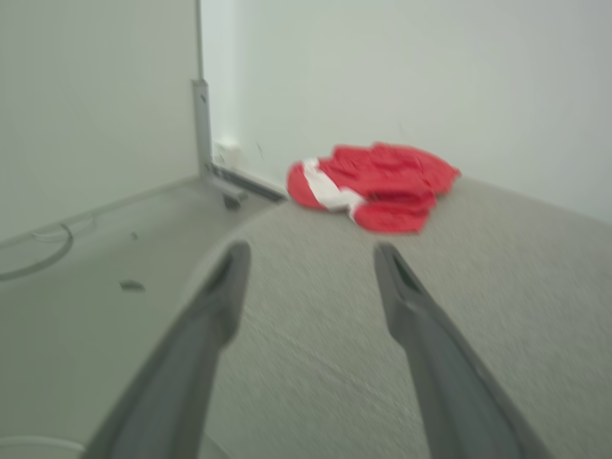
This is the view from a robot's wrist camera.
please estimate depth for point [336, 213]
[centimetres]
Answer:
38.5
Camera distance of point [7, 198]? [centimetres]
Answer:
59.4
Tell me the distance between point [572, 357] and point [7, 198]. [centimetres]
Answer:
91.1
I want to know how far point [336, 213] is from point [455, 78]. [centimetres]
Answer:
50.1
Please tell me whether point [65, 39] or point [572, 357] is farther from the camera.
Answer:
point [65, 39]
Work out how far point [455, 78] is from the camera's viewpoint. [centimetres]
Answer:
66.5
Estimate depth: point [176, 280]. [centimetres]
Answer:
68.6
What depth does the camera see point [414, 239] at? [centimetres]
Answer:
33.9
